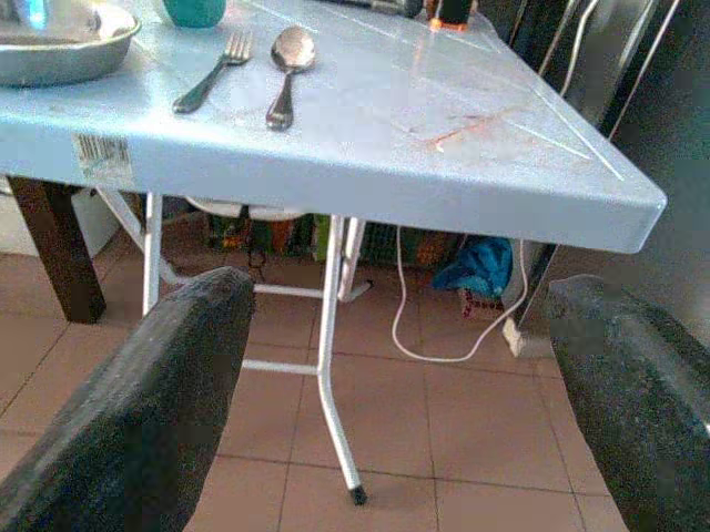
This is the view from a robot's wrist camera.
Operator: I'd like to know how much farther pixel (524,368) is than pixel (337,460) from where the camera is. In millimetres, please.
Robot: approx. 205 mm
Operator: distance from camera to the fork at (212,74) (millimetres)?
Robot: approx. 377 mm
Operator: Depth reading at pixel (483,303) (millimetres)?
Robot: approx. 1245 mm
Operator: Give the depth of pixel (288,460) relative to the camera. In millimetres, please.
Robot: approx. 877 mm
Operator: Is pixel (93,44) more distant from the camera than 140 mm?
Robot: yes
